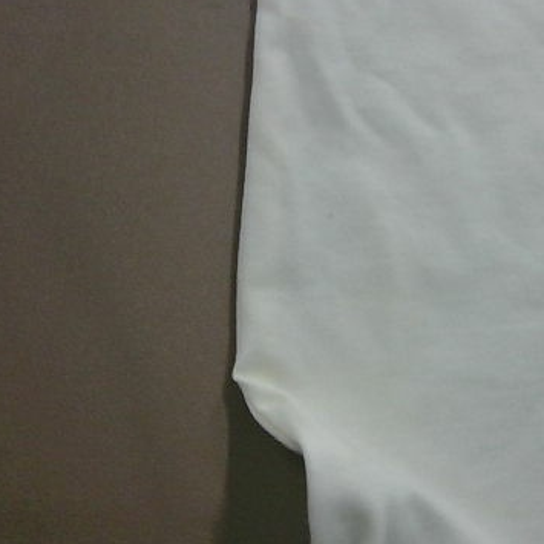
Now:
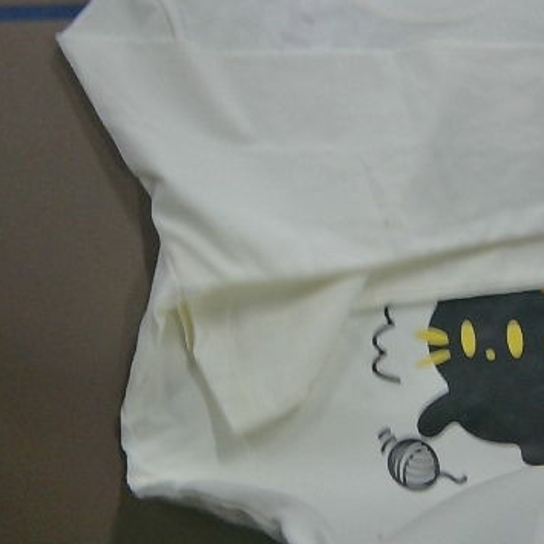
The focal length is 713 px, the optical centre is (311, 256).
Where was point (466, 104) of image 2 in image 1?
out of view
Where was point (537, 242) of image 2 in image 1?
out of view
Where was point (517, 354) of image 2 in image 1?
out of view
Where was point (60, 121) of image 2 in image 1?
out of view
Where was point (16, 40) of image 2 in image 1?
out of view
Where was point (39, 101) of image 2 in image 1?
out of view
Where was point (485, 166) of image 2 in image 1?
out of view
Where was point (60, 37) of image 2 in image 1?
out of view
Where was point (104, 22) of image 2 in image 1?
out of view
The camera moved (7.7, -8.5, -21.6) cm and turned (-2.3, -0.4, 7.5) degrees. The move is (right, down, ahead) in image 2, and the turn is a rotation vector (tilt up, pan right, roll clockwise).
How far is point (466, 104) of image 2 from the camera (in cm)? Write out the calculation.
In image 1: out of view, so can't triangulate
Estimated depth ≈ 47.3 cm
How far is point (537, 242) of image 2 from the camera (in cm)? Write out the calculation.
In image 1: out of view, so can't triangulate
Estimated depth ≈ 46.1 cm
